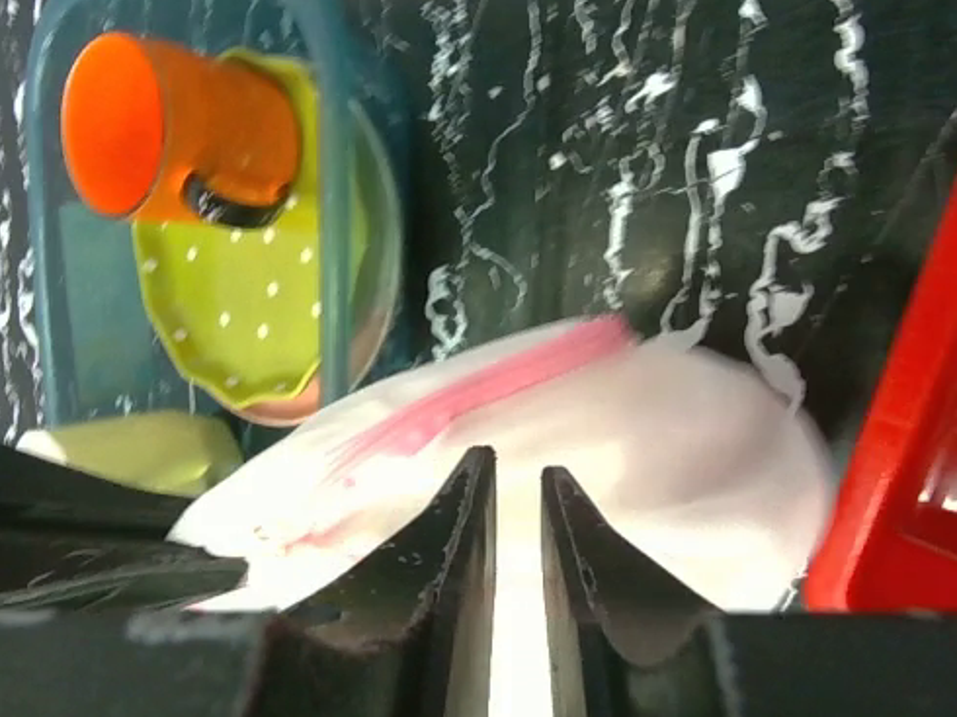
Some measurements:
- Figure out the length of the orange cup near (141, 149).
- 11.8 cm
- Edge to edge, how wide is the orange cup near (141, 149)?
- 8.1 cm
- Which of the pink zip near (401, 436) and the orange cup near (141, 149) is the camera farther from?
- the orange cup
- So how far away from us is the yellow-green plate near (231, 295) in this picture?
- 45.8 cm
